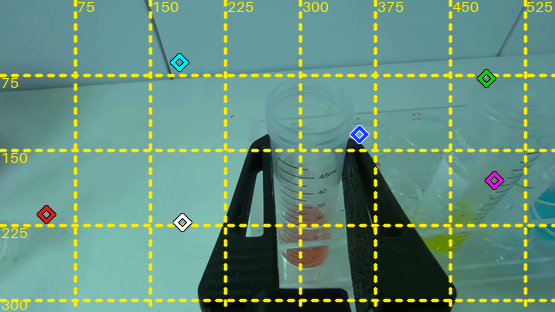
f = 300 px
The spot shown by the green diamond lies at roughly 328 mm from the camera.
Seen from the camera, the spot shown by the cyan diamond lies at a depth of 340 mm.
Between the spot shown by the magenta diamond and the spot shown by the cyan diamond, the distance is 322 mm.
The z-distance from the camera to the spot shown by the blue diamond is 275 mm.
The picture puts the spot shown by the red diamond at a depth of 228 mm.
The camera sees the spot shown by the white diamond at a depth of 218 mm.
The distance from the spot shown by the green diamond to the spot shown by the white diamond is 354 mm.
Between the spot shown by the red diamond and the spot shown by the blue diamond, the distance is 268 mm.
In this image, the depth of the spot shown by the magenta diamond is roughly 117 mm.
